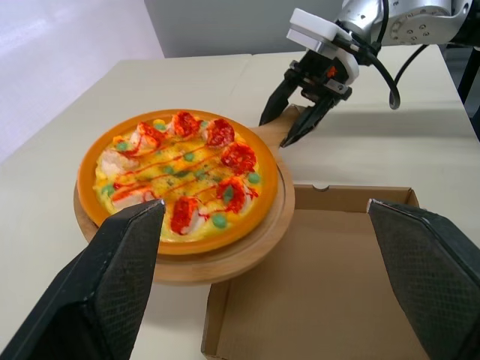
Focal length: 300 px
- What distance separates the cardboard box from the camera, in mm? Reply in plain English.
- Close to 260 mm.
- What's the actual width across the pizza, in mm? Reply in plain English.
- That'd be about 128 mm.
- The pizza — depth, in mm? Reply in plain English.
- 245 mm.
